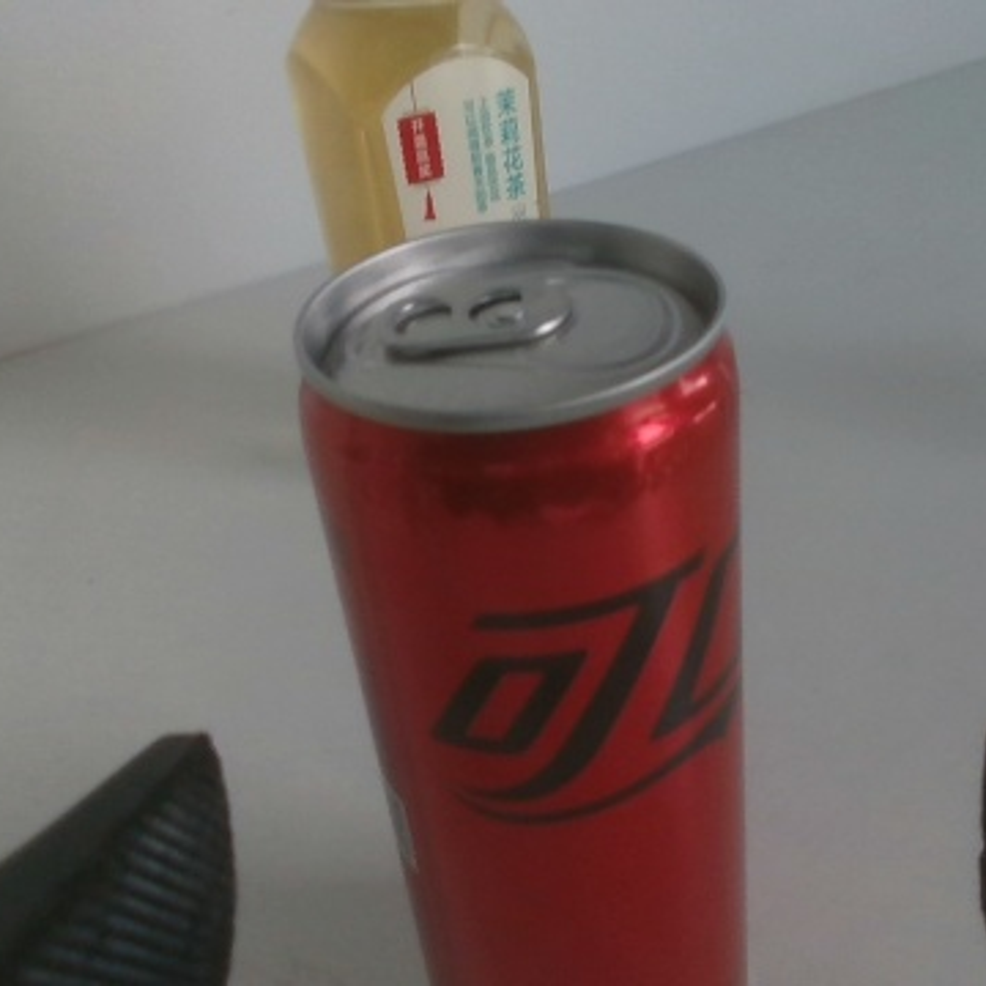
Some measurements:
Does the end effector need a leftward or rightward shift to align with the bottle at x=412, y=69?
Left

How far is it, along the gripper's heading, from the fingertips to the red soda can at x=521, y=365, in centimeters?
4cm

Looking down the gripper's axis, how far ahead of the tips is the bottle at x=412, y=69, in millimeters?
240mm

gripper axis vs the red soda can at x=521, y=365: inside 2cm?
No

